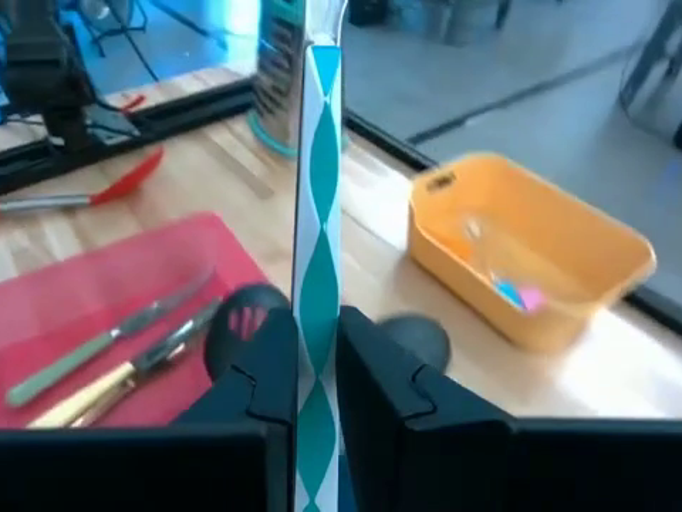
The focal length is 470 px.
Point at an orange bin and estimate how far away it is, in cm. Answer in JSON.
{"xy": [502, 228], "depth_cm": 52.9}
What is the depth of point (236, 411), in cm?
6.1
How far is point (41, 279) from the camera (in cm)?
40.9
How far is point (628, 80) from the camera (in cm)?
253.5
